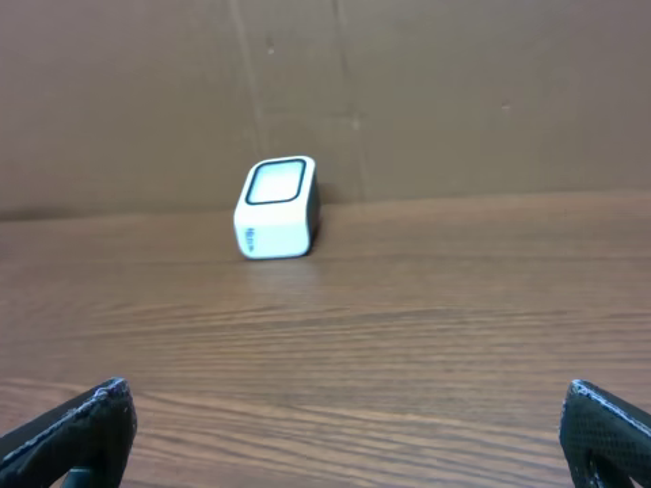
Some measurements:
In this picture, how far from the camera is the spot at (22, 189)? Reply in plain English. The spot at (22, 189) is at a depth of 87.6 centimetres.
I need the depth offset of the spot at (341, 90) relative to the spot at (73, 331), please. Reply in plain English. Depth-wise, the spot at (341, 90) exceeds the spot at (73, 331) by 11.7 centimetres.
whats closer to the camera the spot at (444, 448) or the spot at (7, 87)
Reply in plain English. In the depth comparison of the spot at (444, 448) and the spot at (7, 87), the closer one is the spot at (444, 448).
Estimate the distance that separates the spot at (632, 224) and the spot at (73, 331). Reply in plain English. distance from the spot at (632, 224) to the spot at (73, 331) is roughly 61.6 centimetres
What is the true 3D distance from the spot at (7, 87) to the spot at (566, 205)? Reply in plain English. Taking depth into account, the spot at (7, 87) and the spot at (566, 205) are 89.9 centimetres apart.
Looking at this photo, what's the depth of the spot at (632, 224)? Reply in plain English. The range from the camera to the spot at (632, 224) is 46.3 centimetres.
